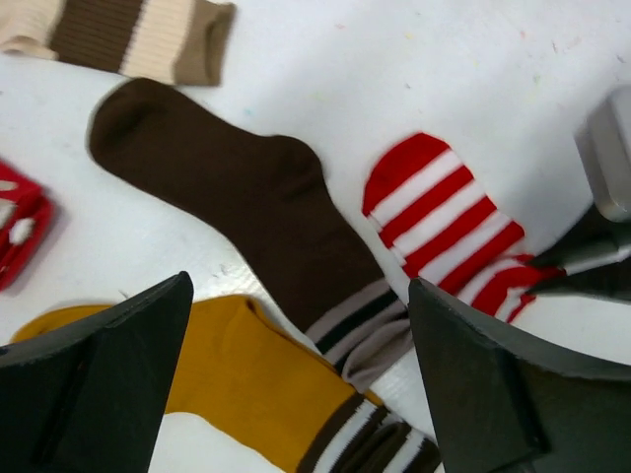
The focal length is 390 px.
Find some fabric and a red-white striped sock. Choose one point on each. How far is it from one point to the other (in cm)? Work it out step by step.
Fabric: pixel (261, 388), depth ≈ 28.0 cm
Red-white striped sock: pixel (435, 217), depth ≈ 29.7 cm
Offset in the image plane ≈ 18.2 cm
Depth offset = 29.7 − 28.0 = 1.7 cm
Distance = √(offset in the image plane² + depth offset²) = √(18.2² + 1.7²) = 18.3 cm
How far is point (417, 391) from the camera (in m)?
0.28
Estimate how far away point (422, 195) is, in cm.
29.8
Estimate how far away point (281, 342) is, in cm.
28.3
